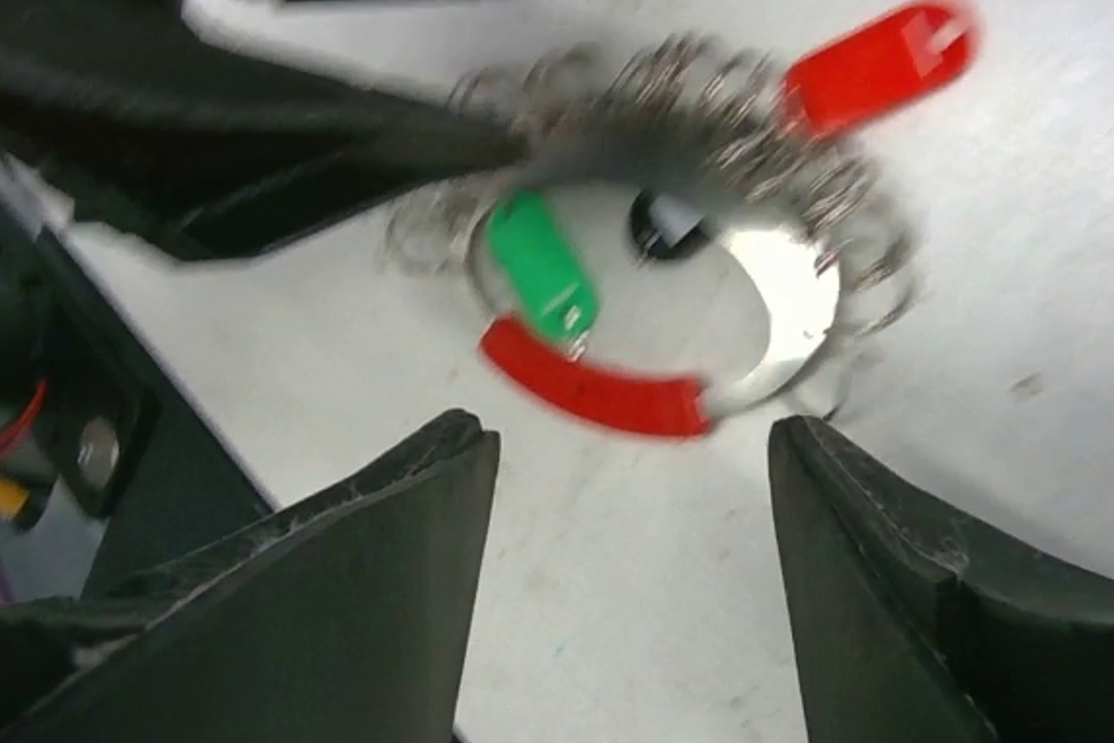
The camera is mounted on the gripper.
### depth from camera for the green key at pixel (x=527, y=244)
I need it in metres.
Roughly 0.26 m.

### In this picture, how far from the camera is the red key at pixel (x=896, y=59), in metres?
Roughly 0.20 m.

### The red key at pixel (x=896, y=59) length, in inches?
Roughly 2 in.

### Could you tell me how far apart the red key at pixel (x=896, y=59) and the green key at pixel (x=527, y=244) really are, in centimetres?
Roughly 12 cm.

